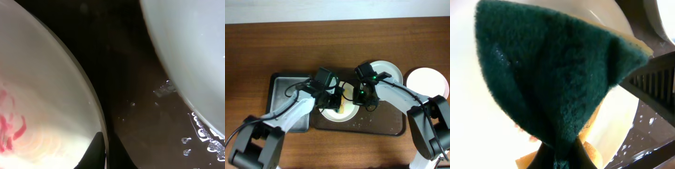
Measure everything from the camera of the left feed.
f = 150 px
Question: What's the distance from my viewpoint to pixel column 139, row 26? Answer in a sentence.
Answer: In this image, the depth of pixel column 139, row 26 is roughly 7.0 centimetres.

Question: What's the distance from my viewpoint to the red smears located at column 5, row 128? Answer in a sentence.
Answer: In this image, the depth of the red smears located at column 5, row 128 is roughly 12.0 centimetres.

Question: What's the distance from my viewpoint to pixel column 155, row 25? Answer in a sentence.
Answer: In this image, the depth of pixel column 155, row 25 is roughly 6.4 centimetres.

